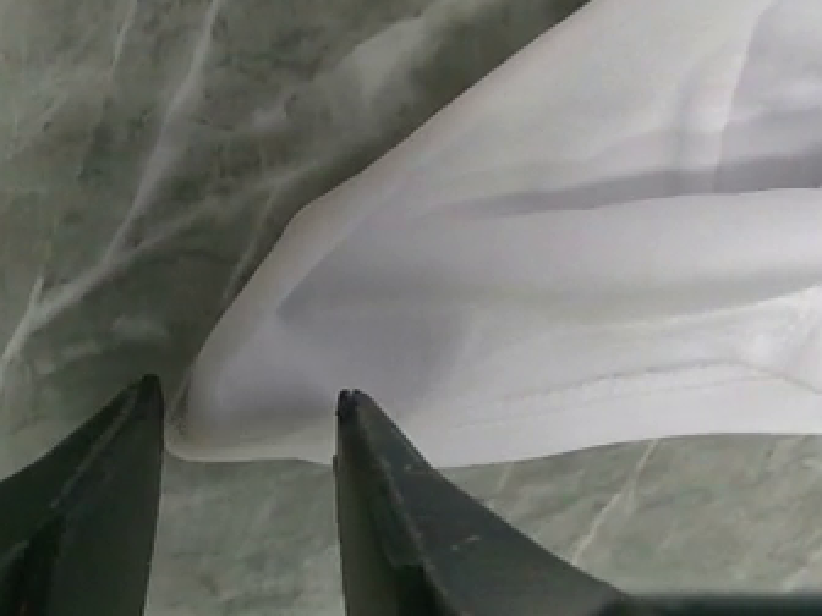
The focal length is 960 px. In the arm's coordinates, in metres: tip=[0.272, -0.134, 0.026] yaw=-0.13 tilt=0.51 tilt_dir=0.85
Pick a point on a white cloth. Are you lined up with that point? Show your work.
White cloth: pixel (759, 196)
Going straight down, the gripper lands at: (234, 382)
Error right in the image ~ 0.081 m
Error up in the image ~ 0.030 m
Image right, in the arm's axes = (cos(yaw), sin(yaw)) = (cos(-0.13), sin(-0.13)) = (0.992, -0.130)
Image up, in the arm's axes = (-sin(yaw), cos(yaw)) = (0.130, 0.992)
Move = error right * image right + error up * image up = 0.081 * (0.992, -0.130) + 0.030 * (0.130, 0.992) = (0.084, 0.019) m
New position = tip + move = (0.272, -0.134) + (0.084, 0.019) = (0.356, -0.115) m
Length of the move = sqrt(0.084**2 + 0.019**2) = 0.086 m
Lined up (within 0.02 m)? 0.086 >= 0.02, so no
